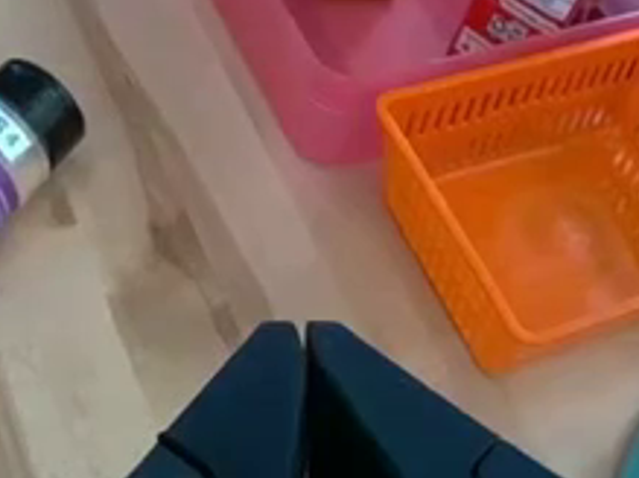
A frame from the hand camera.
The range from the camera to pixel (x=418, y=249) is 38.5cm.
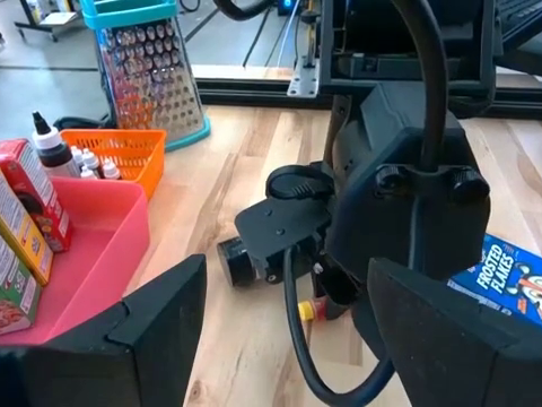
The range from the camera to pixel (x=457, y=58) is 17.9cm.
